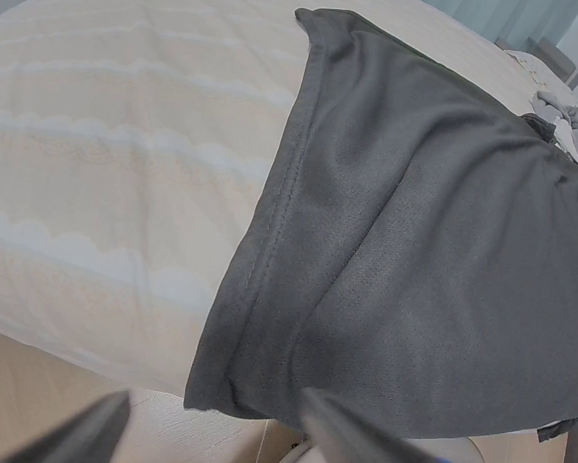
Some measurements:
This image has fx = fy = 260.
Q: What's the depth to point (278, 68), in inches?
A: 8.2 inches.
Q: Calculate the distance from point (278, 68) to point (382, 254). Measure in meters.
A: 0.171 meters.
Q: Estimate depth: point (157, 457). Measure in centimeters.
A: 31.8 centimeters.
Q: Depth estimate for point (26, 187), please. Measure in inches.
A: 3.8 inches.
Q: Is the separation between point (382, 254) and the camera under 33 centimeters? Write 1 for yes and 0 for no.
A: 1
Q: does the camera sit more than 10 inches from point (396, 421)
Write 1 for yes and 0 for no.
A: 0
